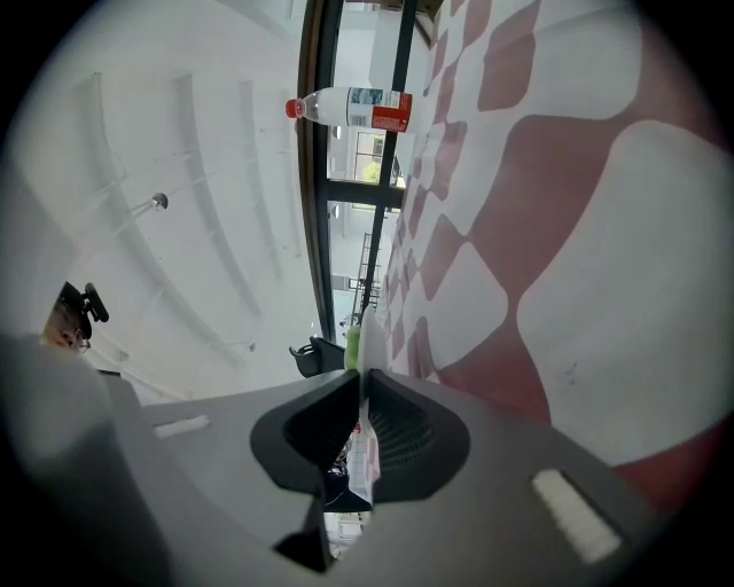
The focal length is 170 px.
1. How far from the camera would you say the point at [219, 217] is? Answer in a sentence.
The depth is 8.7 feet.
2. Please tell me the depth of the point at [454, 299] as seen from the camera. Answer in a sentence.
It's 0.5 feet away.
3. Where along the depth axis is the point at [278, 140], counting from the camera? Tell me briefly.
Approximately 11.0 feet.
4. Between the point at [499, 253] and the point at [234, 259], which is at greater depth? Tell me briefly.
Farther: the point at [234, 259]
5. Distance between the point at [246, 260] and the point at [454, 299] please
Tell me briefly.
Close to 15.4 feet.
